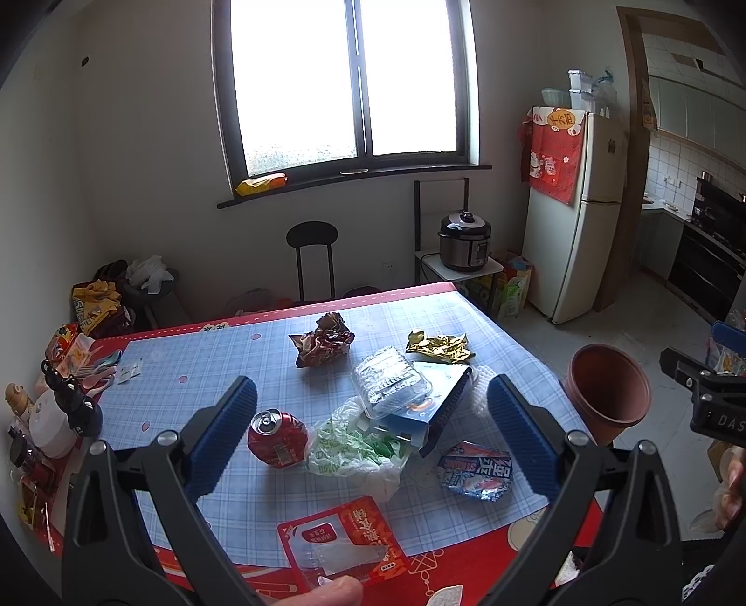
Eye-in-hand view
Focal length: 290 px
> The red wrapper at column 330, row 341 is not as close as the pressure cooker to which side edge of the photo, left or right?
right
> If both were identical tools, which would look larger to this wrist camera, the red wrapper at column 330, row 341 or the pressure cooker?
the red wrapper
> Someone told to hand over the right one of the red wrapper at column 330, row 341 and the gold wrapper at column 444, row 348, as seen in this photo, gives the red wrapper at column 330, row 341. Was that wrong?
yes
